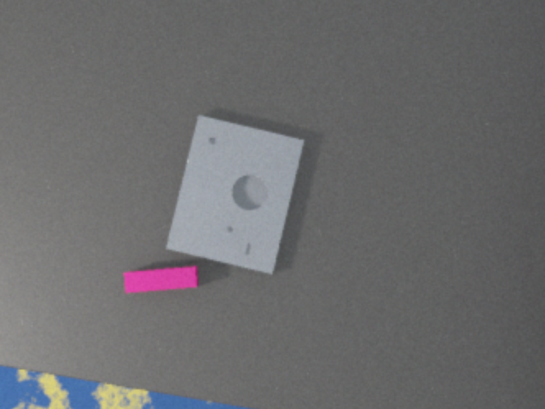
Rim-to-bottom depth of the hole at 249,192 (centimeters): 1.2
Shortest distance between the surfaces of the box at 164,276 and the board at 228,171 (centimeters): 1.2
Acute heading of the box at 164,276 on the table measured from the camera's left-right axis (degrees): 5
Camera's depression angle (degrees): 85
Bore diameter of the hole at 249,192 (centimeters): 4.2
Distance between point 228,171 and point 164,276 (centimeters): 14.3
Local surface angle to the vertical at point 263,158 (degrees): 90
